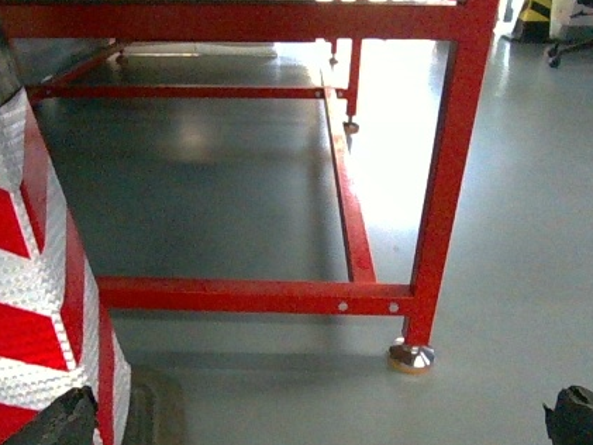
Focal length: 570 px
> What is the distance between the camera and point (328, 280), in centimeters? Digits only.
118.1
> dist point (395, 393) to point (126, 376), in centimeters? Digits only.
42.4
> Could you tell me how far apart point (362, 379) and point (34, 142) really are, in centimeters? Digits only.
62.5
> Measure the straight-line distance from point (2, 290) to point (345, 224). In centimeters, please. Digits only.
72.4
> What's the range from the camera to point (395, 393), in centimeters? Digits only.
89.8
> What's the depth of point (34, 142) in this frame, in centimeters? Digits only.
56.3
